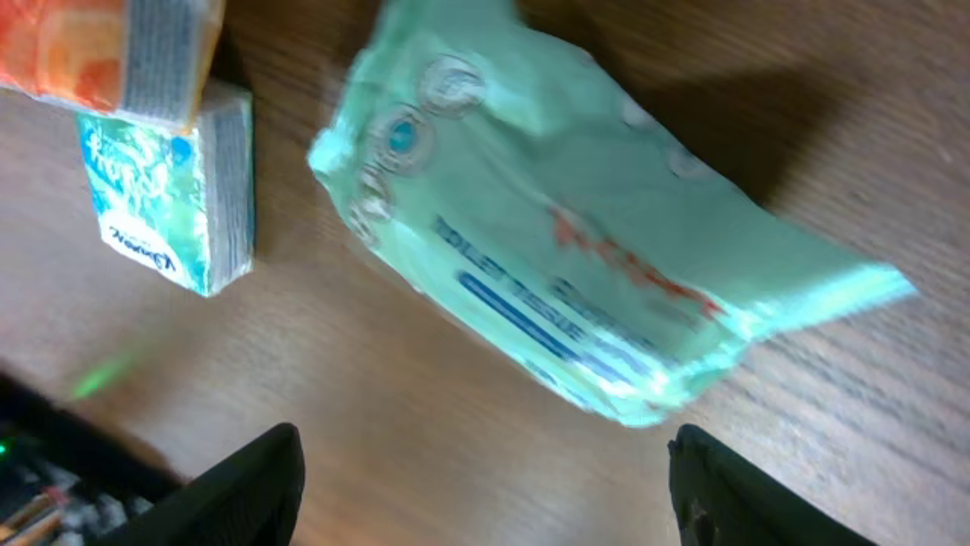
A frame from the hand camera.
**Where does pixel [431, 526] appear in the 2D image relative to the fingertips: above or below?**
below

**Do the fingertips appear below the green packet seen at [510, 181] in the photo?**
yes

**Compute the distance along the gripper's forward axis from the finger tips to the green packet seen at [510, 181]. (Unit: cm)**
3.4 centimetres

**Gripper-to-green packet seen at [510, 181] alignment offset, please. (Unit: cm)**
right 0.6 centimetres, then up 4.4 centimetres

